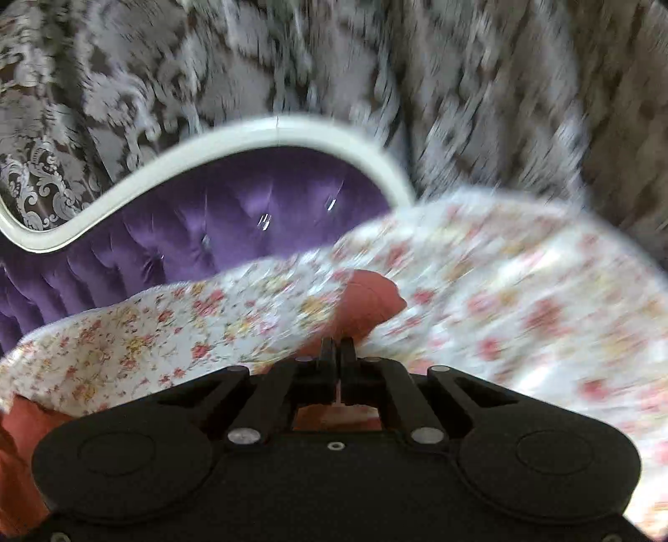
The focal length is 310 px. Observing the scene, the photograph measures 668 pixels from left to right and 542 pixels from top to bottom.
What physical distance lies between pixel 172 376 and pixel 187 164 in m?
0.306

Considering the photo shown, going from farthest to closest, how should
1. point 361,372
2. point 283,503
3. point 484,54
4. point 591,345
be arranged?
point 484,54
point 591,345
point 361,372
point 283,503

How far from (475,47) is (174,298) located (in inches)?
24.60

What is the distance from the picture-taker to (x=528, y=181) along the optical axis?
0.452 metres

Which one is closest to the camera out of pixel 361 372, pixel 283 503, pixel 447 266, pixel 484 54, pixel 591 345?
pixel 283 503

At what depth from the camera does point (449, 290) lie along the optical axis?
289 mm

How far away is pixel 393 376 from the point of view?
8.7 cm

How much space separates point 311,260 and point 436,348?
0.212 meters

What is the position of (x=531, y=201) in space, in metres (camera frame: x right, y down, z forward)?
(0.302, -0.113, 0.409)

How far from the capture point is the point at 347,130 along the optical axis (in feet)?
1.440

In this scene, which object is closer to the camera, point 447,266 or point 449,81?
point 447,266

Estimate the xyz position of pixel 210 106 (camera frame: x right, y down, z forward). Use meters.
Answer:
(-0.199, -0.262, 0.408)

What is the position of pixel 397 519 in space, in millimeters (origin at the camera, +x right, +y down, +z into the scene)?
(9, 38, 36)

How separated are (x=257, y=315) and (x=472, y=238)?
26.7 centimetres

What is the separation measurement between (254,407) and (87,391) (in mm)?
361

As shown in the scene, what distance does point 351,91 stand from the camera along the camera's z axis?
41.7 centimetres

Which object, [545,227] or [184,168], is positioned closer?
[545,227]

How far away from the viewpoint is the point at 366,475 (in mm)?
47

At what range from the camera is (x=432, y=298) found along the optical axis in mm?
287

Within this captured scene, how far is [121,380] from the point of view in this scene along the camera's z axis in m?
0.275

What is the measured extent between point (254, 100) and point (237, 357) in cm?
36.4

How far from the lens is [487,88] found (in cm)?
42.4
